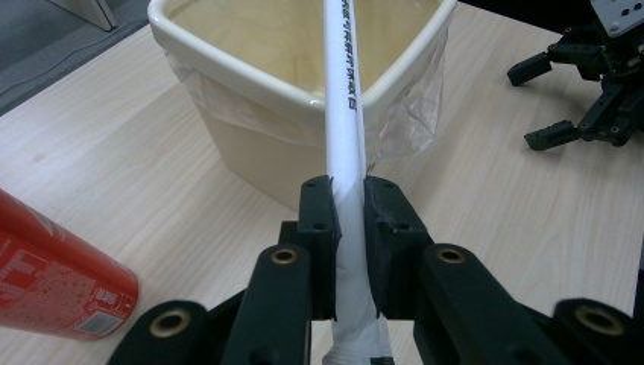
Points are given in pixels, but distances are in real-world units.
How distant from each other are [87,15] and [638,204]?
203.2 centimetres

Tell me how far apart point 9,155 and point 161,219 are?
18.3cm

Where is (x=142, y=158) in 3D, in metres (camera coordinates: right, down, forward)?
(-0.179, -0.024, 0.326)

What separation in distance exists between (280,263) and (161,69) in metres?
0.407

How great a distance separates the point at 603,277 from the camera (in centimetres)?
26.8

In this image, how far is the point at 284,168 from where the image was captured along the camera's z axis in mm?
238

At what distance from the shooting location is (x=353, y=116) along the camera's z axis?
0.127 meters

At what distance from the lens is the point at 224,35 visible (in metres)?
0.254

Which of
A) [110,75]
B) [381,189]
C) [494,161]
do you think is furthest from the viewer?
[110,75]

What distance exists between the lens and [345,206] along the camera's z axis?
0.105 meters

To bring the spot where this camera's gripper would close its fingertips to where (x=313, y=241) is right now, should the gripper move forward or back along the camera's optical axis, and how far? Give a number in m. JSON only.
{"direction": "back", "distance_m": 0.037}

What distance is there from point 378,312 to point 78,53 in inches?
72.06

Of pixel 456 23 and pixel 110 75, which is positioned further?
pixel 456 23

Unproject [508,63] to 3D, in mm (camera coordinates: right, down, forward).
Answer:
(233, -150, 410)

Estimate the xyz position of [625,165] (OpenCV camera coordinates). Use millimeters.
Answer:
(305, -18, 330)

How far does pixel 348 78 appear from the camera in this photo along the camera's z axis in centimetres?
13.6

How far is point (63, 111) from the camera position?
36.0 cm

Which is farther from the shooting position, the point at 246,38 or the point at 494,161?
the point at 494,161

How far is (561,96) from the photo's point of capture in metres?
0.380

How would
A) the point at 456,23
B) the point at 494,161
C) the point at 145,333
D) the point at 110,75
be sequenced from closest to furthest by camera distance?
the point at 145,333 → the point at 494,161 → the point at 110,75 → the point at 456,23

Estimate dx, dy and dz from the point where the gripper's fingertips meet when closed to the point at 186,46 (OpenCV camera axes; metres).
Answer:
(-0.086, -0.084, 0.070)

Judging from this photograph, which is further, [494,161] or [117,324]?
[494,161]

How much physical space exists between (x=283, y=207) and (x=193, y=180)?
92mm

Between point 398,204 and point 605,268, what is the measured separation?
0.291m

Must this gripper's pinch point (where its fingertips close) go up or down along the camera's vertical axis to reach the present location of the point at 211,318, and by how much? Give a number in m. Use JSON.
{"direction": "down", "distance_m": 0.019}

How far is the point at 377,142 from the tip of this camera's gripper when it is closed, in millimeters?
96

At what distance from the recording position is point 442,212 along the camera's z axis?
298 millimetres
